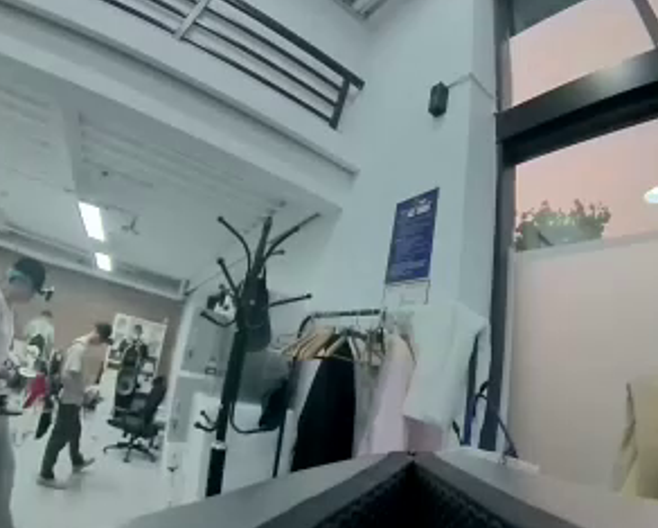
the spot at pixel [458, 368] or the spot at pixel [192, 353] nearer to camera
The spot at pixel [458, 368], by the look of it.
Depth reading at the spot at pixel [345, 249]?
Roughly 2.10 m.
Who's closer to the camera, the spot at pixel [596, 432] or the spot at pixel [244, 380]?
The spot at pixel [596, 432], I think.
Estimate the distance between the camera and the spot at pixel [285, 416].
The camera is 1.65 m from the spot at pixel [285, 416].
